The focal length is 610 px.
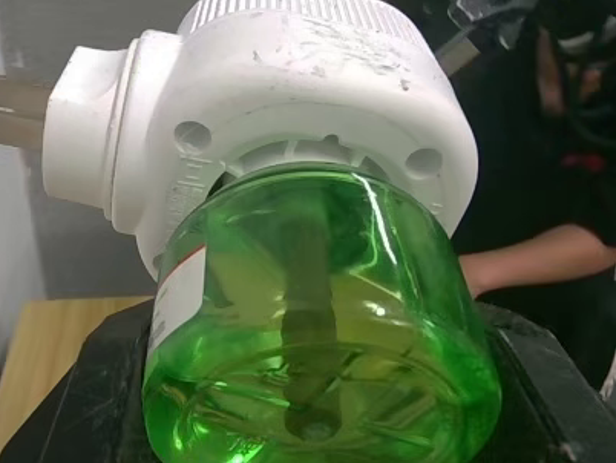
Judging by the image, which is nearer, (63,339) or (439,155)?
(439,155)

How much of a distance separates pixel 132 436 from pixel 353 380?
0.97 inches

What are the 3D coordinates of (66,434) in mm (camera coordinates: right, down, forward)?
(-25, 21, 60)

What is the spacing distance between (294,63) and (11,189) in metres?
0.499

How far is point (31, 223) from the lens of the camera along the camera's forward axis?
58.8cm

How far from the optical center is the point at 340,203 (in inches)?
2.90

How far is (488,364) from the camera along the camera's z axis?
6.7 cm

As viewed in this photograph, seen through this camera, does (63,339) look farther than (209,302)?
Yes

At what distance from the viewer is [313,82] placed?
3.35 inches

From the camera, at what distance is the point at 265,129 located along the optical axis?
0.088 m

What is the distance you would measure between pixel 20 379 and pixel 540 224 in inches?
29.22

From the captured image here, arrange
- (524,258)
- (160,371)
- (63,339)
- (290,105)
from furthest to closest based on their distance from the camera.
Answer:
(524,258) > (63,339) > (290,105) > (160,371)

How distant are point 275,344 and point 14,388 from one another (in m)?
0.428

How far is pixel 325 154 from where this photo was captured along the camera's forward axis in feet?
0.293

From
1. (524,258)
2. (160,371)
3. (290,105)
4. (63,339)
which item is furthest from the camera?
(524,258)

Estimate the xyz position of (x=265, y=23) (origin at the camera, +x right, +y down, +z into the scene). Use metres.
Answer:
(-0.007, -0.031, 0.092)

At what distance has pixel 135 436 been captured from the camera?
0.064 metres

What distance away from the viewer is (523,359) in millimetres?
73

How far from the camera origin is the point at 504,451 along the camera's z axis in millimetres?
70

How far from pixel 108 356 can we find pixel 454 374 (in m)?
0.040

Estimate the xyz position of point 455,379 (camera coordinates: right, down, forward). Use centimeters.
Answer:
(1.6, 1.6, 6.6)

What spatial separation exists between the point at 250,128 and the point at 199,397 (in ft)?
0.130

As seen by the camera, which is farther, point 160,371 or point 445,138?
point 445,138
